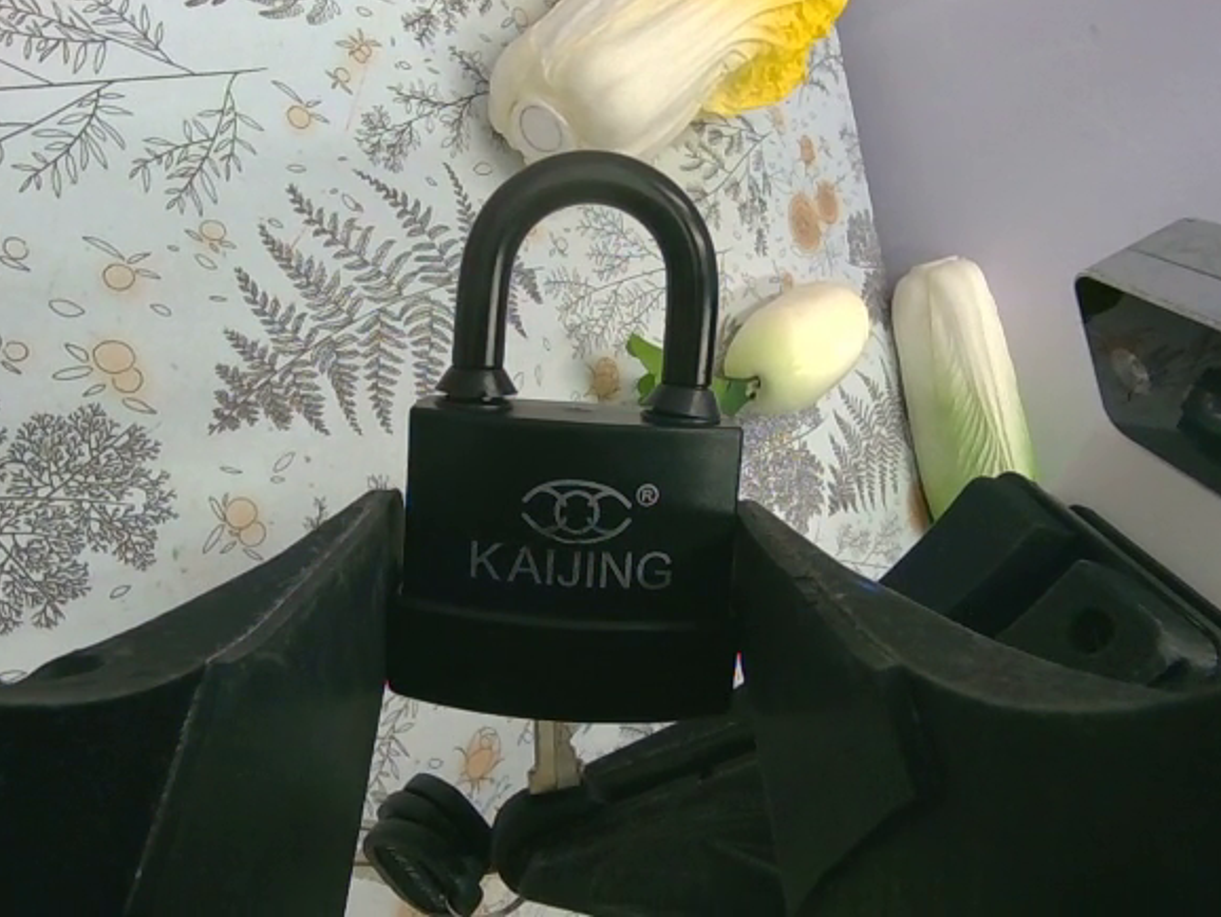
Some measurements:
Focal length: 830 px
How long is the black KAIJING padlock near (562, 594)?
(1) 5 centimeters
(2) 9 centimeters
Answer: 2
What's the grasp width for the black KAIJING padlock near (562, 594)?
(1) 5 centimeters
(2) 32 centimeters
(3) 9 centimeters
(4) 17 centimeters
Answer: 1
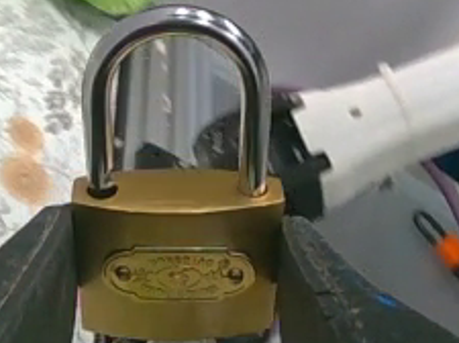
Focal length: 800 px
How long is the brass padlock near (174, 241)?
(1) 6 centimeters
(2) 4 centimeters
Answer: 1
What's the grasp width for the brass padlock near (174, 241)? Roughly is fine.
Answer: 3 centimeters
